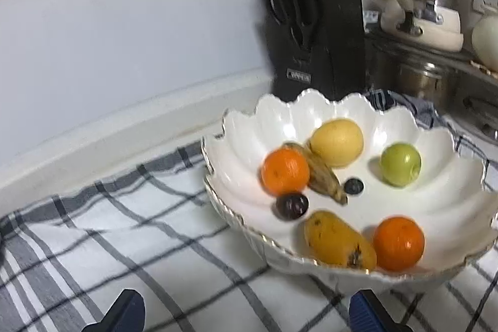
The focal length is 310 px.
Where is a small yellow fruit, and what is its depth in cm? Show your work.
Position in the image: (338, 142)
Opposite edges: (322, 125), (356, 159)
Size in pixels = sqrt((356 - 322)^2 + (159 - 125)^2) = 48 px
True size ≈ 5.3 cm
Distance = focal length * true size / size in pixels = 310 * 5.3 / 48 = 34.2 cm
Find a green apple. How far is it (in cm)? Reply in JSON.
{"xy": [399, 158], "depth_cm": 29.8}
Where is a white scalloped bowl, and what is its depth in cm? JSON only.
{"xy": [450, 201], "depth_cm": 27.9}
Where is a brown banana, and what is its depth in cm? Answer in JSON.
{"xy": [324, 181], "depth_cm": 29.7}
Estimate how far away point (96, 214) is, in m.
0.294
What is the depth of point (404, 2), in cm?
36.8
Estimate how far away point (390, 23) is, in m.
0.464
